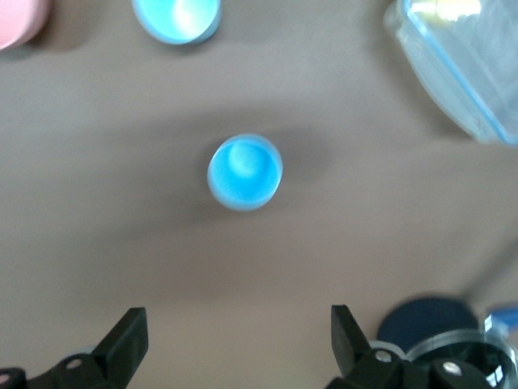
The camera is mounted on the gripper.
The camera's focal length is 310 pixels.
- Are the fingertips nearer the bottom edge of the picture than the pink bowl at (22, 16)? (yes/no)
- Yes.
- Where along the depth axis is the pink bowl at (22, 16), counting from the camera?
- Relative to the camera, the pink bowl sits at a depth of 0.355 m.
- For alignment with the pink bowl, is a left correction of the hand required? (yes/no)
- yes
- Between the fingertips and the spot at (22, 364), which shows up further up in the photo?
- In the photo, the fingertips appear further up.
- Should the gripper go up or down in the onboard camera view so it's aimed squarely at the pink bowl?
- To be aimed dead at the pink bowl, I should move in my camera view up.
